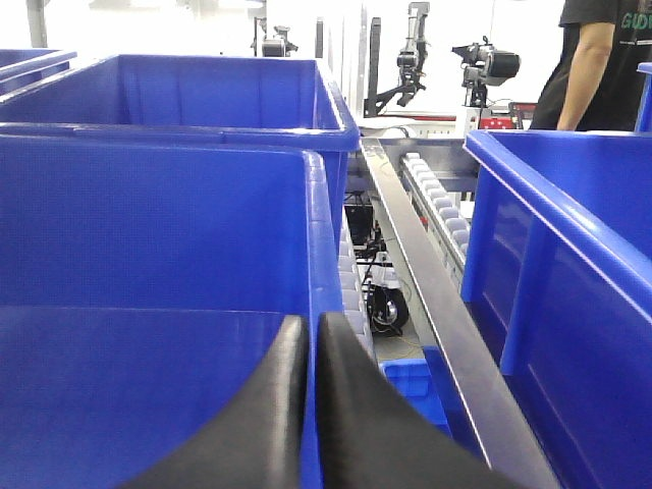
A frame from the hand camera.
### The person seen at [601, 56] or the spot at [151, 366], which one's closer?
I'd say the spot at [151, 366].

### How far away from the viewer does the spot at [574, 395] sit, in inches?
12.2 in from the camera.

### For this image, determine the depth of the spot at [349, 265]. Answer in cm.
Roughly 55.3 cm from the viewpoint.

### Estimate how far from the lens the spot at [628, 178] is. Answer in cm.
I'd say 46.6 cm.

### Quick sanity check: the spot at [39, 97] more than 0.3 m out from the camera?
Yes

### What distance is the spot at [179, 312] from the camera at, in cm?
The camera is 44.8 cm from the spot at [179, 312].

